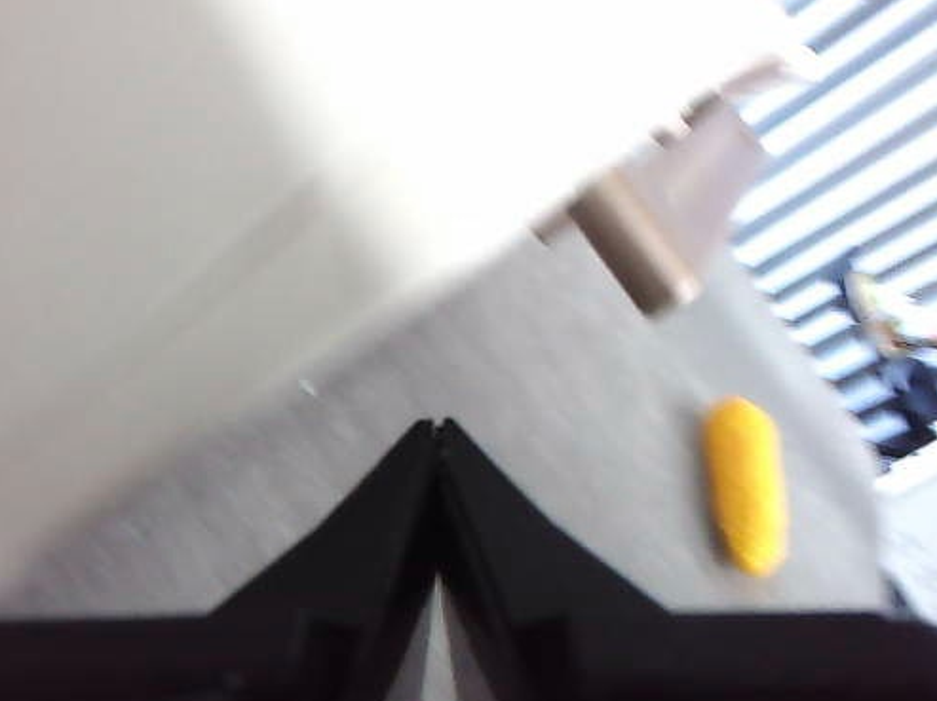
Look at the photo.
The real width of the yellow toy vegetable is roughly 4.3 centimetres.
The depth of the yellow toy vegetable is 57.9 centimetres.
